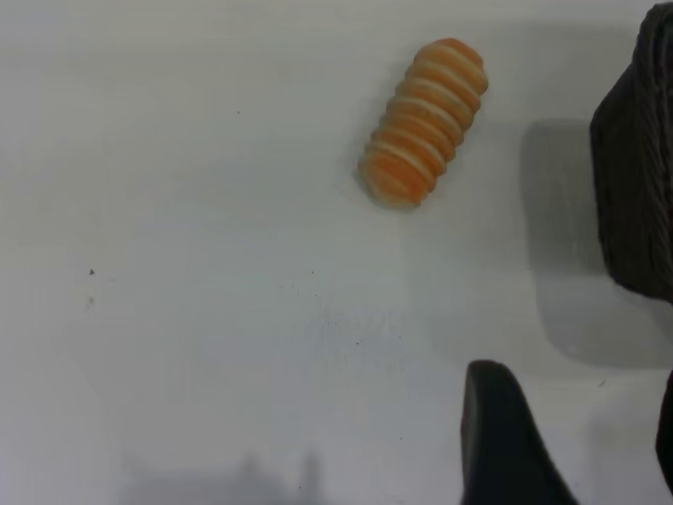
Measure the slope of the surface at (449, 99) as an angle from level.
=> 12 deg
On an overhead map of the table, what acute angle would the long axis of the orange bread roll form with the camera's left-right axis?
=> 61 deg
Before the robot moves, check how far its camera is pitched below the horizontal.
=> 71 deg
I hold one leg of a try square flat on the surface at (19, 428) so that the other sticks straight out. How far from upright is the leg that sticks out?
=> 0 deg
